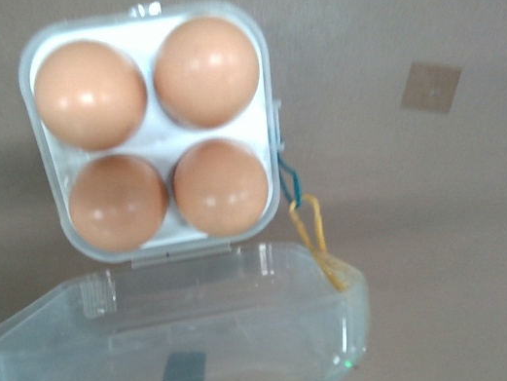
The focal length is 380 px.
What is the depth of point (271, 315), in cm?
15.2
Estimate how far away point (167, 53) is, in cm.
14.0
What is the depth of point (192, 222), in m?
0.161
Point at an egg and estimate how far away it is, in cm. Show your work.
Location: (90, 93)
Endpoints: (34, 95), (146, 95)
Size in pixels = 146 - 34 = 112 px
Physical size ~ 4.1 cm
Depth = focal length * physical size / size in pixels = 380 * 4.1 / 112 = 13.9 cm
